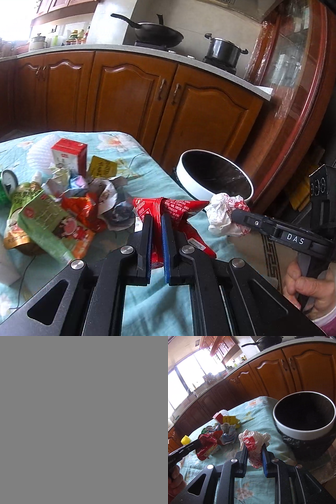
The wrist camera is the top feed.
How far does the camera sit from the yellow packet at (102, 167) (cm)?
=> 26.3 cm
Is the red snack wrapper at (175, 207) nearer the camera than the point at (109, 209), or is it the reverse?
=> The red snack wrapper at (175, 207)
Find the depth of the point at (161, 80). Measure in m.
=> 0.730 m
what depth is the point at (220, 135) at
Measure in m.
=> 0.835 m
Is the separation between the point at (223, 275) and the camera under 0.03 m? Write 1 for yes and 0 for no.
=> 0
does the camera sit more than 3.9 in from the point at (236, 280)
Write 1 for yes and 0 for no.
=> 0
